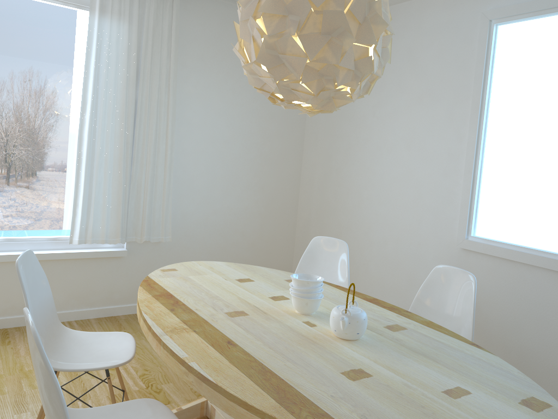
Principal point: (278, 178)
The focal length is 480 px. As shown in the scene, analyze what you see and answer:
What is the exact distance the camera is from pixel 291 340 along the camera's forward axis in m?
1.80

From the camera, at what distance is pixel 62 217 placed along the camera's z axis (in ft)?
12.2

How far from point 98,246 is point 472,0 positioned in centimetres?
333

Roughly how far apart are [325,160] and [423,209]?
1.22m

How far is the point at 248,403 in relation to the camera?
1327 mm

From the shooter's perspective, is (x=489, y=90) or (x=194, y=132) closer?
(x=489, y=90)

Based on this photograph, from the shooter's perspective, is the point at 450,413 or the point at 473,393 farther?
the point at 473,393

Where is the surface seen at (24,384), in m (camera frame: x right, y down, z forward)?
(-1.43, 1.16, 2.72)

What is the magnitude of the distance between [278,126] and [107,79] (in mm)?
1656

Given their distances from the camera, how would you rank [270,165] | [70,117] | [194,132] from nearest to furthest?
[70,117]
[194,132]
[270,165]

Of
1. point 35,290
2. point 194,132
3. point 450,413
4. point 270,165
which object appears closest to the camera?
point 450,413

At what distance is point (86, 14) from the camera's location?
3673mm

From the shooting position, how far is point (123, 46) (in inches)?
145

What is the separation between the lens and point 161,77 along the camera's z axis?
390 centimetres

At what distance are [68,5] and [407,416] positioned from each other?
354cm

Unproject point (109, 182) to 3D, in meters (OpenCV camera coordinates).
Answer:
(-1.30, 0.03, 3.69)

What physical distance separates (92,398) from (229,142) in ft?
7.76

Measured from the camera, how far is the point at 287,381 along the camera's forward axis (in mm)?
1478

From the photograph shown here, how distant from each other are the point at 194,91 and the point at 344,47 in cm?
264

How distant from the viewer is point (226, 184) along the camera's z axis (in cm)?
438

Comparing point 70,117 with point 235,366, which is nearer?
point 235,366

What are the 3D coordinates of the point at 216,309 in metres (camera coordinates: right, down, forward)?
(-0.27, 0.56, 2.08)

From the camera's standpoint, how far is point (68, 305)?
370 cm
